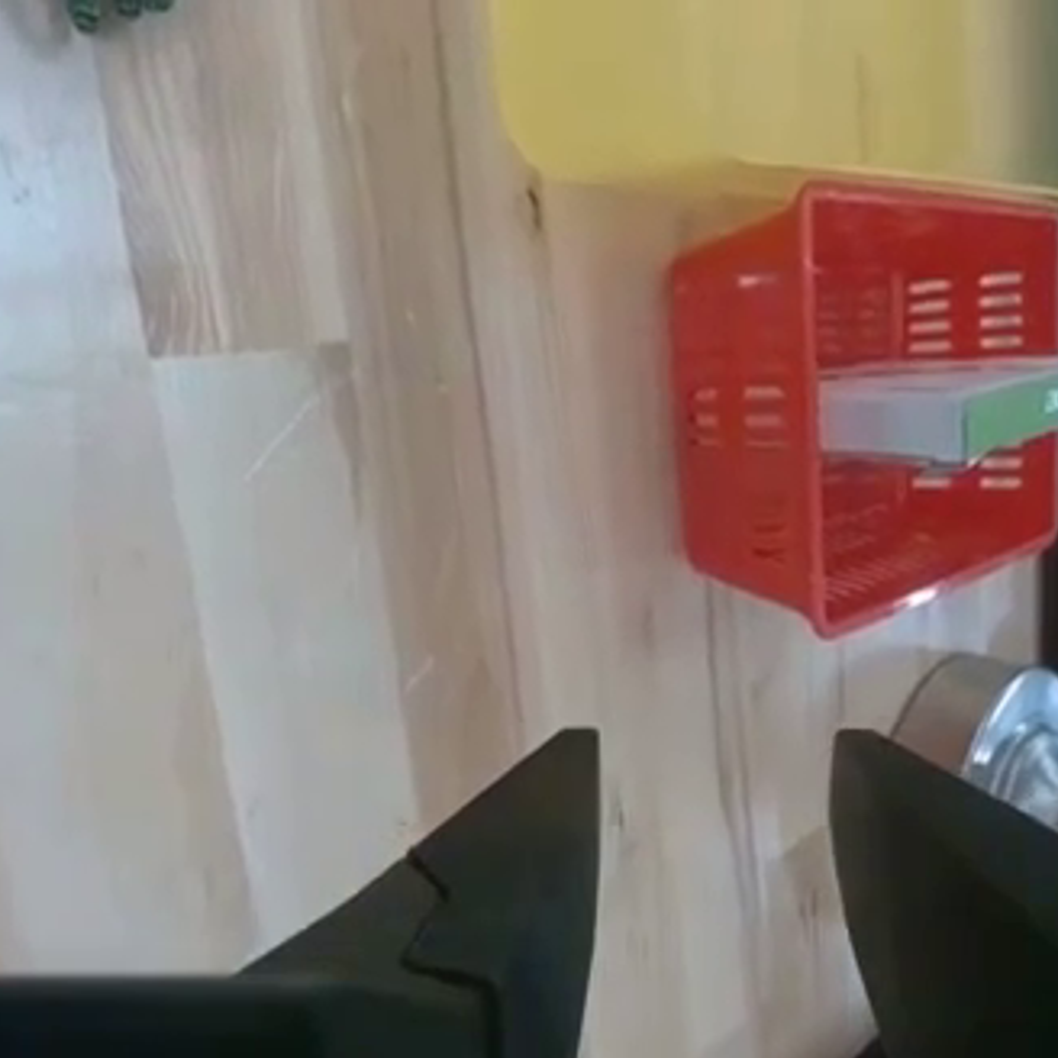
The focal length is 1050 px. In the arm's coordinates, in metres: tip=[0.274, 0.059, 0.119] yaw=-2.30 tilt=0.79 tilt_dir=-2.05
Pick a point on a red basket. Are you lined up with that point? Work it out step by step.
Red basket: at (856, 285)
Where the gripper would land if lowered straight down: (180, 584)
Gap right in the image ≈ 0.241 m
Gap up in the image ≈ 0.074 m
Image right, in the arm's axes = (cos(yaw), sin(yaw)) = (cos(-2.30), sin(-2.30)) = (-0.666, -0.746)
Image up, in the arm's axes = (-sin(yaw), cos(yaw)) = (0.746, -0.666)
Move = gap right × image right + gap up × image up = 0.241 × (-0.666, -0.746) + 0.074 × (0.746, -0.666) = (-0.105, -0.229) m
Goal = tip + move = (0.274, 0.059) + (-0.105, -0.229) = (0.169, -0.170) m
Length of the move = √((-0.105)² + (-0.229)²) = 0.252 m
Lined up (within 0.02 m)? 0.252 ≥ 0.02, so no
